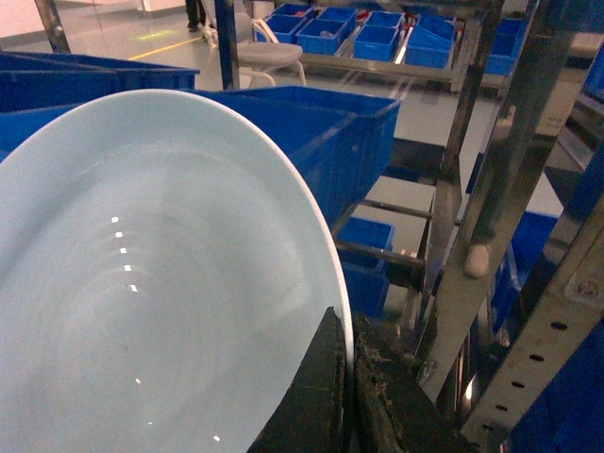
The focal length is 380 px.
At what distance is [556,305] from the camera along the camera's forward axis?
0.344 m

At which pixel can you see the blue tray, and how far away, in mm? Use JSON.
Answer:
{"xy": [326, 156], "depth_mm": 498}

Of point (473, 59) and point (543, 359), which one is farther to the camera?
point (473, 59)

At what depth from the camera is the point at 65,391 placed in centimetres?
13.3

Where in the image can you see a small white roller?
(477,260)

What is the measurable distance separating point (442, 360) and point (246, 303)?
1.092 ft

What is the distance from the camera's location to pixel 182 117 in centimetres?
12.6

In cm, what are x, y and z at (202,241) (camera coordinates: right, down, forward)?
(-3.7, 0.2, 13.3)

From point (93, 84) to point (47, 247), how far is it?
2.877ft

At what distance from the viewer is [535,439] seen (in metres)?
0.547

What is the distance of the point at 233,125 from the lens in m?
0.115

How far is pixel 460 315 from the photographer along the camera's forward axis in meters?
0.351

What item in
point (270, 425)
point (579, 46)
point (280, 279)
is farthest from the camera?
point (579, 46)

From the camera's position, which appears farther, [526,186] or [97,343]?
[526,186]

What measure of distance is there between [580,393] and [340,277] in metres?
0.534

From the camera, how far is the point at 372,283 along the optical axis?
0.957m

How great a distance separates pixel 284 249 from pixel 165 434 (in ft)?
0.230

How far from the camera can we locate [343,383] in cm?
8.4

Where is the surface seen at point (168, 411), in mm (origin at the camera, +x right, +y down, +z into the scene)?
(-45, 58, 122)
